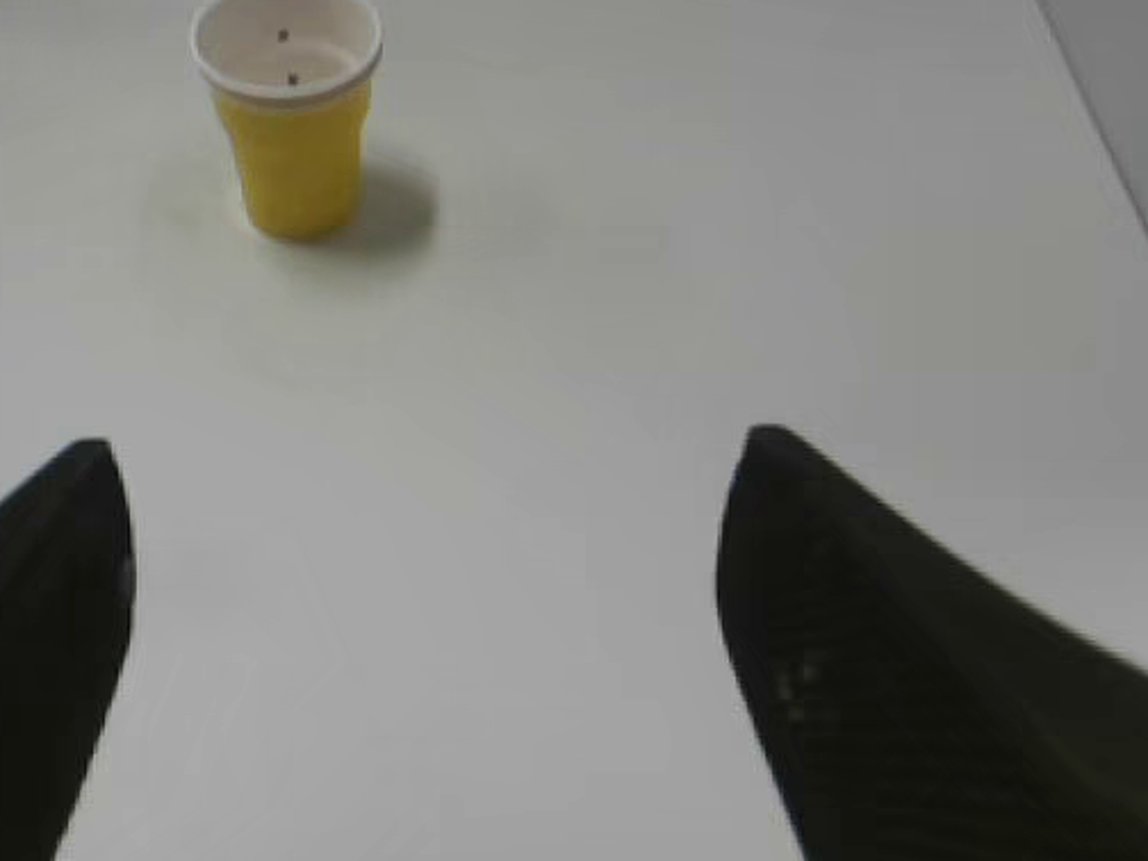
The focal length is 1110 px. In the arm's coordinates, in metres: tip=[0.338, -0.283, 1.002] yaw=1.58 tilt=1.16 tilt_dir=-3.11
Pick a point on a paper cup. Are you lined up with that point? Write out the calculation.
Paper cup: at (290, 133)
Going straight down, the gripper lands: below the image
Gap right in the image ≈ -0.054 m
Gap up in the image ≈ 0.256 m
Image right, in the arm's axes = (cos(yaw), sin(yaw)) = (cos(1.58), sin(1.58)) = (-0.009, 1.000)
Image up, in the arm's axes = (-sin(yaw), cos(yaw)) = (-1.000, -0.009)
Move = gap right × image right + gap up × image up = -0.054 × (-0.009, 1.000) + 0.256 × (-1.000, -0.009) = (-0.256, -0.056) m
Target = tip + move = (0.338, -0.283) + (-0.256, -0.056) = (0.082, -0.339) m
Length of the move = √((-0.256)² + (-0.056)²) = 0.262 m
Lined up (within 0.02 m)? 0.262 ≥ 0.02, so no
